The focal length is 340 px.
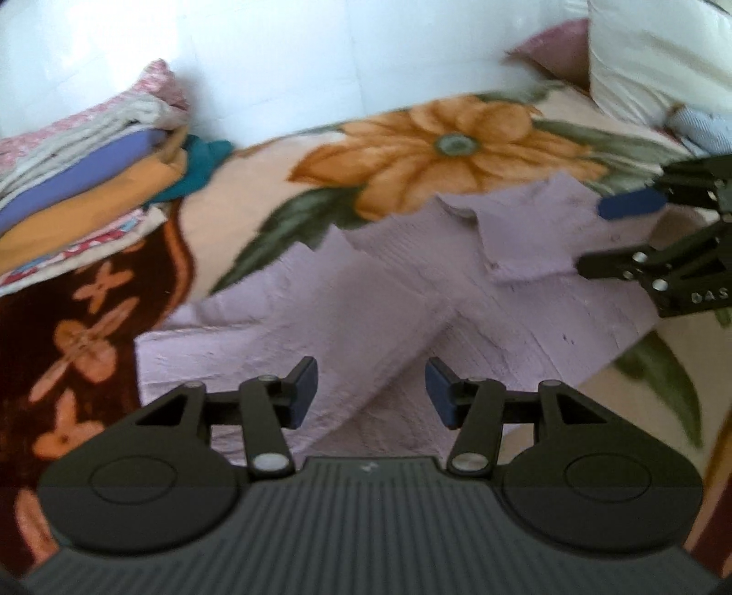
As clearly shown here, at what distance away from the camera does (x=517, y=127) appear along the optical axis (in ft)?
1.766

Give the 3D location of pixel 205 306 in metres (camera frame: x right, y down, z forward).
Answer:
(-0.145, 0.021, 0.271)

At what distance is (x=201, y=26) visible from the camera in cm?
47.1

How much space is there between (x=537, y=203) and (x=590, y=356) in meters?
0.178

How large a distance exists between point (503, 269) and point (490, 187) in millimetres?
238

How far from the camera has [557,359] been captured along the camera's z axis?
172 mm

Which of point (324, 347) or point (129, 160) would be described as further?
point (129, 160)

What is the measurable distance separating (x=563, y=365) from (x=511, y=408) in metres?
0.105

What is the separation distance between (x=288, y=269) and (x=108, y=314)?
0.249m

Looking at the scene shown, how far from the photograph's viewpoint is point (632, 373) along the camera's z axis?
16.2 cm

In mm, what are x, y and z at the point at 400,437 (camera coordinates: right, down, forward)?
(15, 79, 162)

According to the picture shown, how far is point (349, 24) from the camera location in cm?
58.5

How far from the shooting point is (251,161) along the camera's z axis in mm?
522

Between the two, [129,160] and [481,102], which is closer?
[129,160]

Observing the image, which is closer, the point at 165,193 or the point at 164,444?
the point at 164,444

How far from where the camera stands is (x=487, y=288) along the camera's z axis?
0.218m

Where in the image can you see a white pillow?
[654,55]

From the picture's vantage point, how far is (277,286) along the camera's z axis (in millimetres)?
284
